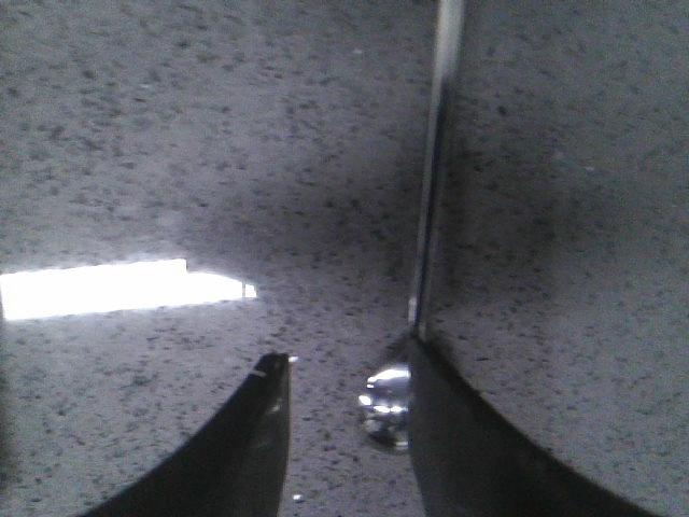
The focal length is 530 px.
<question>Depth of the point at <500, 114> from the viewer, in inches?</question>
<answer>I'd estimate 7.3 inches.</answer>
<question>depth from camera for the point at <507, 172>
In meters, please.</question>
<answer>Close to 0.189 meters.</answer>
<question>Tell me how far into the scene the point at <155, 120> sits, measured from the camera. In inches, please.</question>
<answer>Somewhere near 7.0 inches.</answer>
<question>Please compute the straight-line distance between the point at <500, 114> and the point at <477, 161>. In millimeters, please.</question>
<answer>I get 17 millimeters.</answer>
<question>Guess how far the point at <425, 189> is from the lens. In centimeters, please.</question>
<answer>I'd estimate 18.8 centimeters.</answer>
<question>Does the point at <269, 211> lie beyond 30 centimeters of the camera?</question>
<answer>No.</answer>
